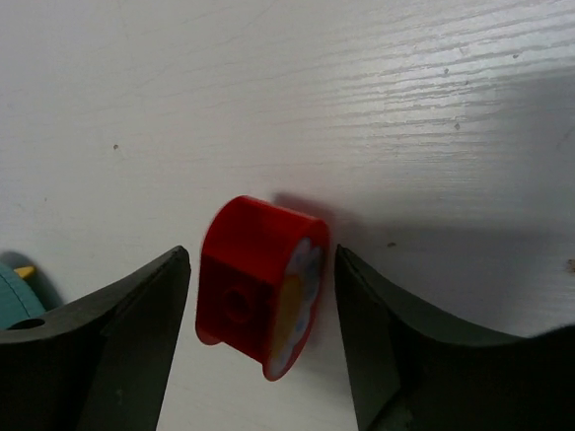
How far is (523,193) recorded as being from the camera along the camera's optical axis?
0.388 feet

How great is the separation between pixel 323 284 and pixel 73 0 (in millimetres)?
196

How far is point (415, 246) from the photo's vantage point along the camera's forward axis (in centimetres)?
13.8

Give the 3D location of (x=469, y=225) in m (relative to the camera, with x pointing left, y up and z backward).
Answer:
(-0.060, -0.003, -0.128)

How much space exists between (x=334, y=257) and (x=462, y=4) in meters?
0.094

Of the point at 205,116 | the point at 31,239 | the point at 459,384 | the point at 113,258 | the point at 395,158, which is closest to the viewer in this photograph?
the point at 459,384

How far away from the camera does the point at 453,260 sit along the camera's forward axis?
13.3 cm

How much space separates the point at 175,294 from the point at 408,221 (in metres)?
0.086

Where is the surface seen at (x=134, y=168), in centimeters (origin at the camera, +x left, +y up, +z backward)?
(8.2, 2.5, -20.4)

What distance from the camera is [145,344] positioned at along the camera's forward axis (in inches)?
4.05

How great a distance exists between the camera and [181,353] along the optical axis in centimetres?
21.8

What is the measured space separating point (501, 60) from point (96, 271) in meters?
0.241

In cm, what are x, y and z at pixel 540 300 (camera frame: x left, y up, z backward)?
(-8.0, -2.7, -12.2)

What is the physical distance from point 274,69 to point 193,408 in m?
0.192

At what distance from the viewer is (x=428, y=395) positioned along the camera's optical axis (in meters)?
0.064

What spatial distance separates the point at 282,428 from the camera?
19.1cm

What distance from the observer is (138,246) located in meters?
0.217

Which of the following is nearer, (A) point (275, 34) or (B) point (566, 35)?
(B) point (566, 35)

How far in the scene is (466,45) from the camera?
0.384 ft

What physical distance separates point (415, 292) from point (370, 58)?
8.4 centimetres

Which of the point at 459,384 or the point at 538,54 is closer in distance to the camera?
the point at 459,384

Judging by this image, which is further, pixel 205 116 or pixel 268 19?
pixel 205 116

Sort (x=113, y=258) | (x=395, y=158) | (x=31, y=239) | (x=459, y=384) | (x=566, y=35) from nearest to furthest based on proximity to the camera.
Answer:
1. (x=459, y=384)
2. (x=566, y=35)
3. (x=395, y=158)
4. (x=113, y=258)
5. (x=31, y=239)
